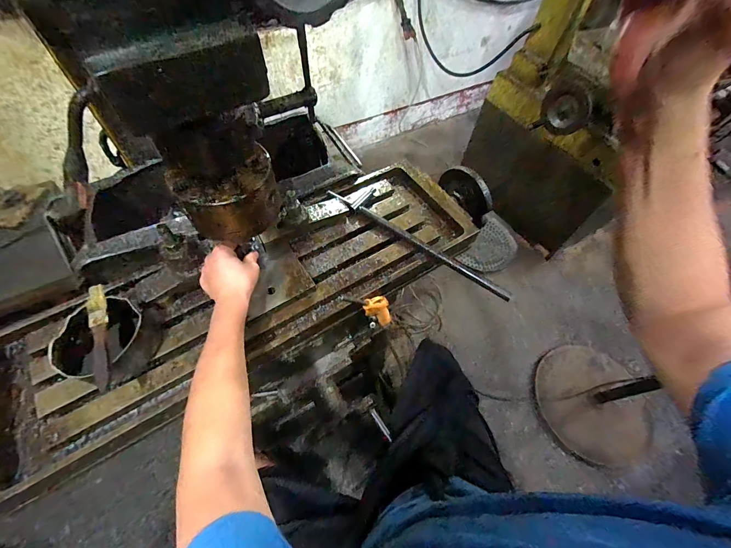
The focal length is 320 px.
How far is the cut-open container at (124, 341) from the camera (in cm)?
44.9
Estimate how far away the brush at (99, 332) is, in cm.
42.6
